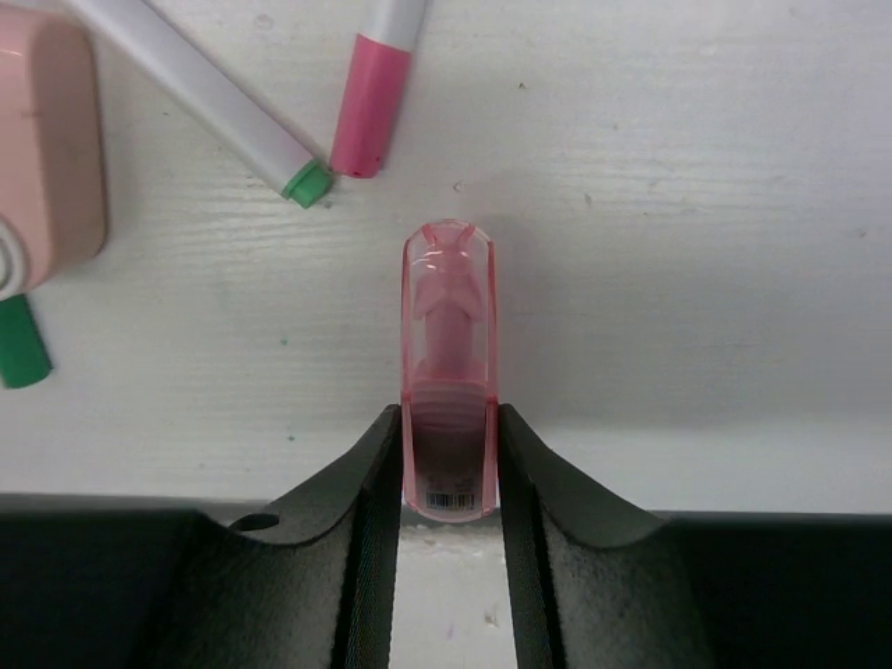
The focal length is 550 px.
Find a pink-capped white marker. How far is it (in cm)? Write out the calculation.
Pixel: (388, 35)
Edges: (348, 77), (402, 92)
Size in the image = √((402 - 348)² + (92 - 77)²) = 56 px
Actual size ≈ 1.2 cm
Distance from the camera = focal length · actual size / size in the image = 550 · 1.2 / 56 = 11.8 cm
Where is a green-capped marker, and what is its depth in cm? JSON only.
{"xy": [25, 365], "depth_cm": 16.5}
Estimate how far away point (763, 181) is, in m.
0.133
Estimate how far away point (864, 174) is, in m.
0.131
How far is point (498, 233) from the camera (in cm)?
14.3
